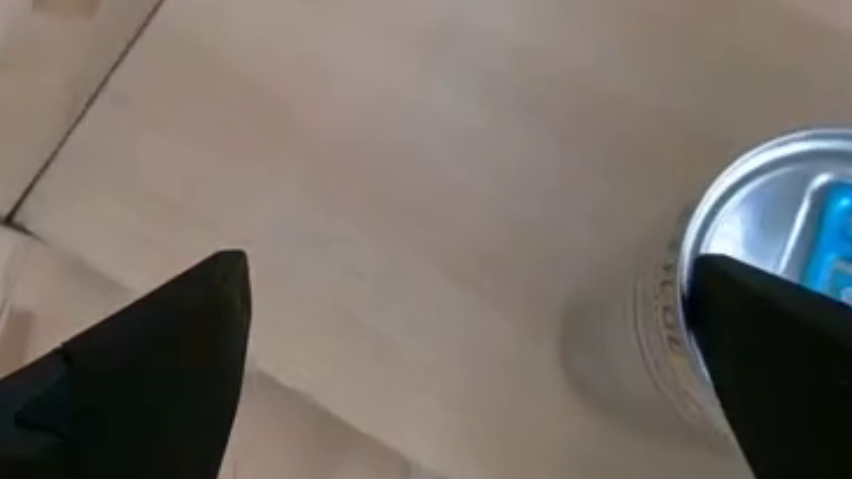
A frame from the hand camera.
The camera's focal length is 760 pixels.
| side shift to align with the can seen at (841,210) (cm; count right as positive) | 5.5 |
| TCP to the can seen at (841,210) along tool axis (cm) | 1.1 |
